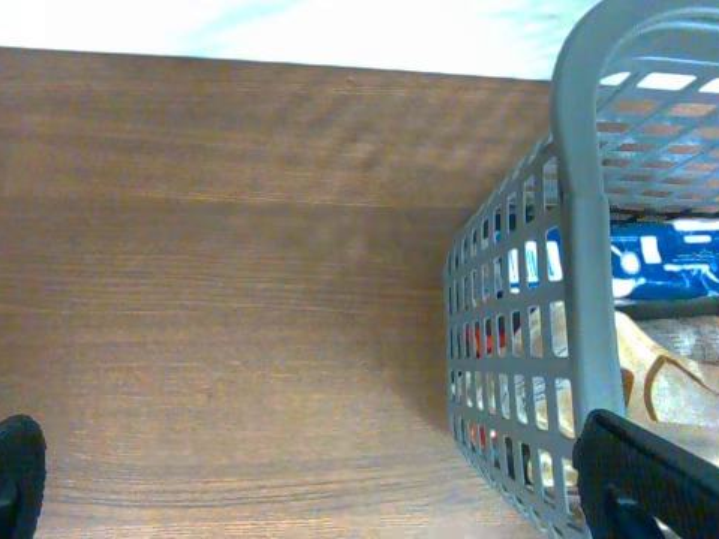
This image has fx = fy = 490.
Question: Which sits in front relative to the camera, the basket wall at (574, 225) or the surface at (650, 367)?
Answer: basket wall at (574, 225)

